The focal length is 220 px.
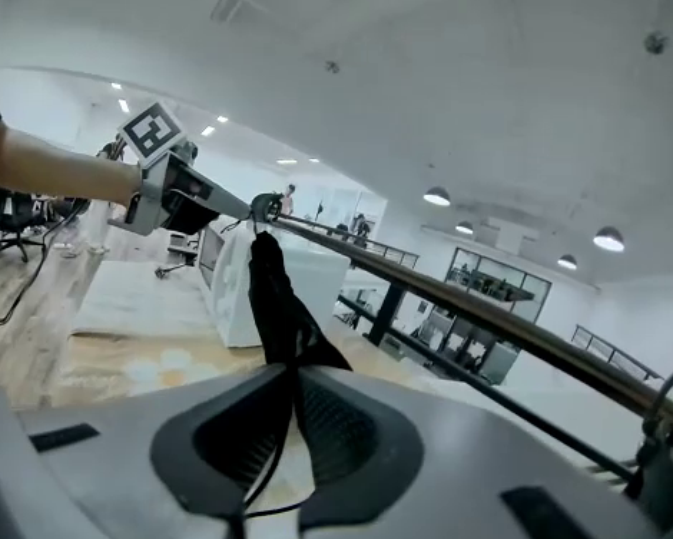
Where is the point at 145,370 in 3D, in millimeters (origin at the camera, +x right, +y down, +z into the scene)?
(-330, 189, 276)

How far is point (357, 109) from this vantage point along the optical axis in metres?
2.827

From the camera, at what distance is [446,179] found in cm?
451.5

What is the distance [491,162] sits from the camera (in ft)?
11.200

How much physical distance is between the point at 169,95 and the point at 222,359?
3.448 metres

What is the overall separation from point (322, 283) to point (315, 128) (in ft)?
11.329

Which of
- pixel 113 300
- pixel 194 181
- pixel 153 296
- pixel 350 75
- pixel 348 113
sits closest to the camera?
pixel 194 181

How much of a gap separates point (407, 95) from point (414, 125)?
2.095ft

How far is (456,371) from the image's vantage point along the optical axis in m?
0.659

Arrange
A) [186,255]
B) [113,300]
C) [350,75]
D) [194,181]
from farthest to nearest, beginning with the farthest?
1. [350,75]
2. [186,255]
3. [113,300]
4. [194,181]

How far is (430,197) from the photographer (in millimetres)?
3858

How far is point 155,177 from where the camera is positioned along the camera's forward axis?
172 millimetres

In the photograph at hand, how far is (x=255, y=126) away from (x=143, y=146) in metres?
3.550

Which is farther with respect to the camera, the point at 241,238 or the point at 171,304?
the point at 171,304

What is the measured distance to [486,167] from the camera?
360.2cm

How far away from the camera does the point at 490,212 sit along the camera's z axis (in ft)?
16.471

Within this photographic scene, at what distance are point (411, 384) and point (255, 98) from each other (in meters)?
3.467

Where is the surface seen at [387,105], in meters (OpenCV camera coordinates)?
(0.841, -2.404, 2.750)

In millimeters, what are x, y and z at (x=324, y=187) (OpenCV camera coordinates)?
(-320, -2466, 6224)

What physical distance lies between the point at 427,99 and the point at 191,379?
3767mm

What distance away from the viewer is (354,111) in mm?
2856

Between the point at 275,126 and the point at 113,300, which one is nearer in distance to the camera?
the point at 113,300

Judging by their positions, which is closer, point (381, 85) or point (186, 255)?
point (186, 255)
